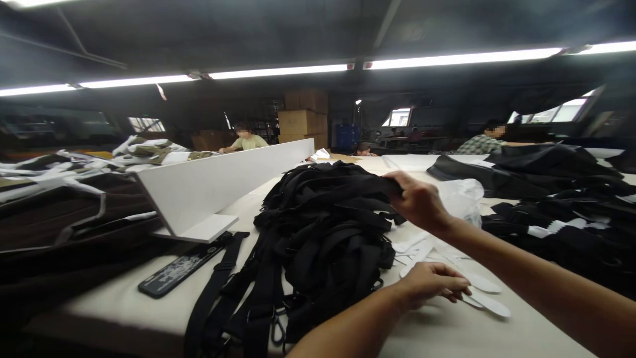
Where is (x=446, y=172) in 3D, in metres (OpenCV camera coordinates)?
(0.808, -0.047, 0.985)

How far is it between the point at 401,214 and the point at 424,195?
0.053 meters

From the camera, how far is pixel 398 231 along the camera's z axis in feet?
1.663

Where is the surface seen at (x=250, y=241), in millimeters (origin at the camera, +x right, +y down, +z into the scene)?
(-215, 268, 490)

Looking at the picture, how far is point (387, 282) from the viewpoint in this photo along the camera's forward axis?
34.2 cm

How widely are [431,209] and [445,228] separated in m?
0.036

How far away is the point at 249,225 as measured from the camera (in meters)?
0.547

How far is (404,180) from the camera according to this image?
9.22 inches

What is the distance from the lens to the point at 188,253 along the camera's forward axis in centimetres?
43.1

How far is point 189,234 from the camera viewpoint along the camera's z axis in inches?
16.74

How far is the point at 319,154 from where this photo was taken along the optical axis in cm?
153.3

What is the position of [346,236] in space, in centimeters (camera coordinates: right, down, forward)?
(6.9, 19.5, 38.6)

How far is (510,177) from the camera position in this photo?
27.59 inches

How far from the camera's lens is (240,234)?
0.494 metres
